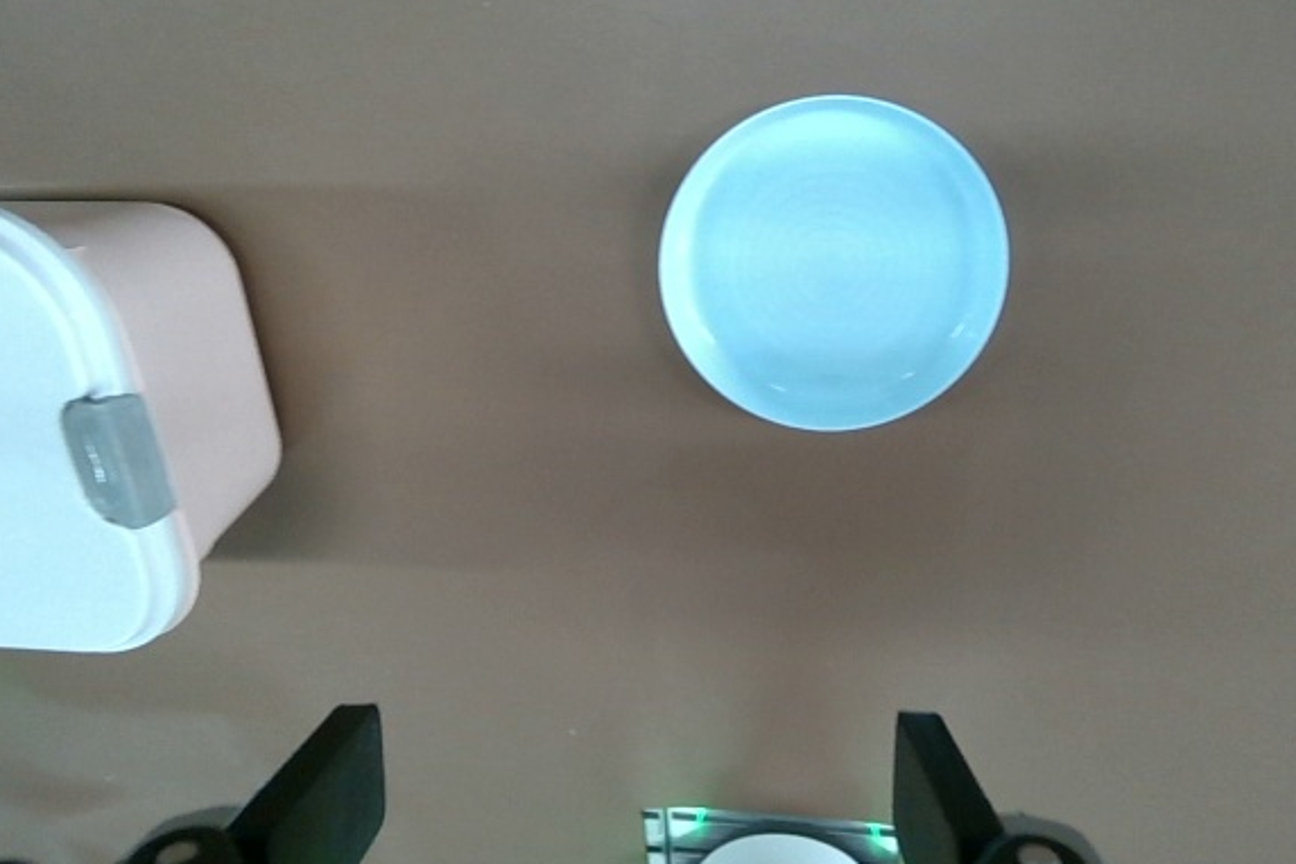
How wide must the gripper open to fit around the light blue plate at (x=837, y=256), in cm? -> Looks like 18.5 centimetres.
